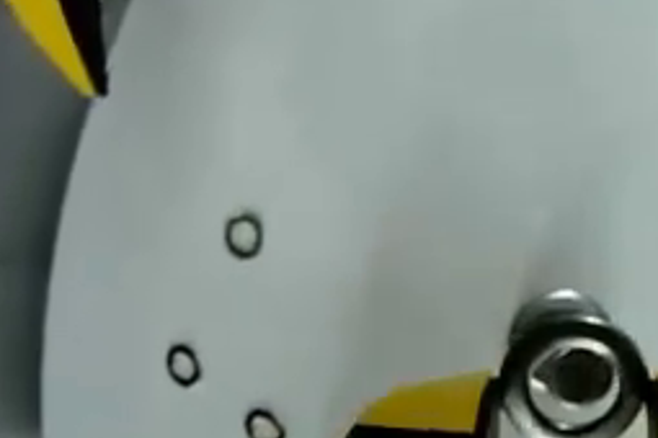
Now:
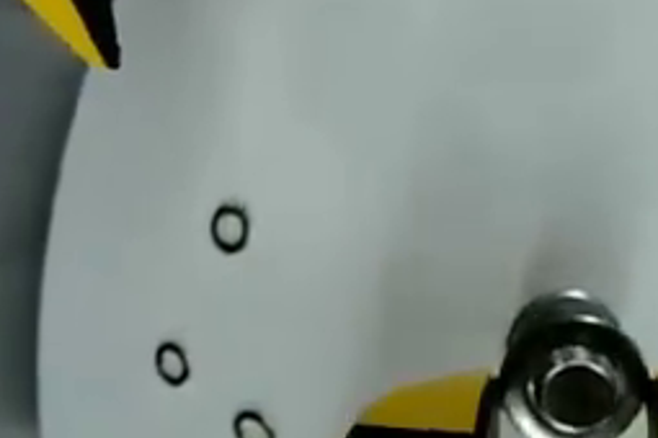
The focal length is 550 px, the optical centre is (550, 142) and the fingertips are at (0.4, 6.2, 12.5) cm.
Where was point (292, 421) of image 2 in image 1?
[302, 418]
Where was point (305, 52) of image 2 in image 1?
[310, 73]
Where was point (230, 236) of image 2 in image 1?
[244, 243]
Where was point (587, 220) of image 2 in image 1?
[579, 228]
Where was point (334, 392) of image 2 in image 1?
[339, 391]
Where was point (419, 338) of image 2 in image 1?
[419, 340]
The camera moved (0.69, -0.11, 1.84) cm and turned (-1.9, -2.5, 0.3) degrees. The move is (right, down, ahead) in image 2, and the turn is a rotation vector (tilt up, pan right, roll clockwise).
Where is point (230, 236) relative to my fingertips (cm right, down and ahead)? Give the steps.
In image 1: (244, 243)
Lens distortion: large, but it mostly cancels out here
With the camera's turn undone = (244, 243) rotated by (1.9, 2.5, -0.3) degrees = (277, 224)
Disparity in x = 277 − 230 = 47 px
Pixels from centre = 277 − 550 = -273 px
Depth = (focal length × move right − pixels from centre × move ahead) ÷ disparity = (550 × 0.69 − (-273) × 1.84) ÷ 47 = (379.5 − (-502.32)) ÷ 47 = 881.82 ÷ 47 = 18.8 cm
Right of the camera ≈ -12.7 cm
Down from the camera ≈ 3.7 cm
Offset = (right, down, depth) − fingertips = (-12.7, 3.7, 18.8) − (0.4, 6.2, 12.5) = (-13.1, -2.5, 6.3) cm
Is that point where the fingertips would close? no
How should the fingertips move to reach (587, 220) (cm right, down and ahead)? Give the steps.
In image 1: (579, 228)
Lens distortion: small
With the camera's turn undone = (579, 228) rotated by (1.9, 2.5, -0.3) degrees = (603, 209)
Disparity in x = 603 − 587 = 16 px
Pixels from centre = 603 − 550 = 53 px
Depth = (focal length × move right − pixels from centre × move ahead) ÷ disparity = (550 × 0.69 − 53 × 1.84) ÷ 16 = (379.5 − 97.52) ÷ 16 = 281.98 ÷ 16 = 17.6 cm
Right of the camera = (x − centre x) × depth ÷ focal length = (587 − 550) × 17.6 ÷ 550 = 1.2 cm
Down from the camera = (y − centre y) × depth ÷ focal length = (220 − 142) × 17.6 ÷ 550 = 2.5 cm
Offset = (right, down, depth) − fingertips = (1.2, 2.5, 17.6) − (0.4, 6.2, 12.5) = (0.8, -3.7, 5.1) cm
Is that point where the fingertips would close? no
